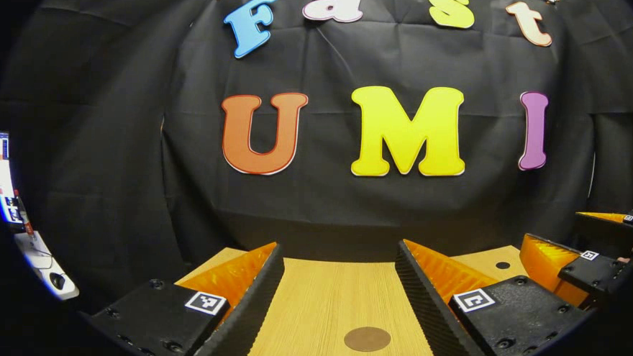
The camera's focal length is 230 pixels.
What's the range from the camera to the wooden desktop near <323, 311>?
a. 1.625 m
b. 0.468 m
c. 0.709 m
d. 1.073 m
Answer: b. 0.468 m
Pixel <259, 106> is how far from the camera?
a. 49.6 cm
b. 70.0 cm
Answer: b. 70.0 cm
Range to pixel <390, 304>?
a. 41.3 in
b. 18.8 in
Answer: b. 18.8 in
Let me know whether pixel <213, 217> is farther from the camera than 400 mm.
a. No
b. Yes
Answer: b. Yes
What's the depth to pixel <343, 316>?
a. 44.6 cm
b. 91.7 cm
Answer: a. 44.6 cm
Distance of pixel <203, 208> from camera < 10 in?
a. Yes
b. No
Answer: b. No
